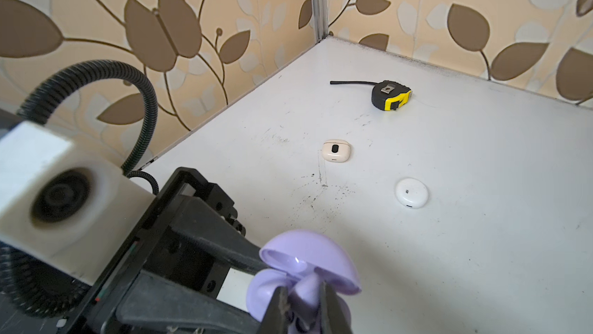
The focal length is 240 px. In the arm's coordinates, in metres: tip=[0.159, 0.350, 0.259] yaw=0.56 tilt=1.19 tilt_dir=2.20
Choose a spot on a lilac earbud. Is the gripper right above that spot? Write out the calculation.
Lilac earbud: pixel (307, 259)
Where the gripper would land: (301, 300)
Error right in the picture ≈ 0.004 m
Error up in the picture ≈ 0.013 m
Picture right, in the arm's axes = (cos(yaw), sin(yaw)) = (cos(0.56), sin(0.56)) = (0.847, 0.531)
Picture up, in the arm's axes = (-sin(yaw), cos(yaw)) = (-0.531, 0.847)
Move = error right * picture right + error up * picture up = 0.004 * (0.847, 0.531) + 0.013 * (-0.531, 0.847) = (-0.004, 0.013) m
Goal = tip + move = (0.159, 0.350) + (-0.004, 0.013) = (0.155, 0.363) m
Distance to move = sqrt((-0.004)^2 + 0.013^2) = 0.014 m
Lined up (within 0.02 m)? 0.014 < 0.02, so yes
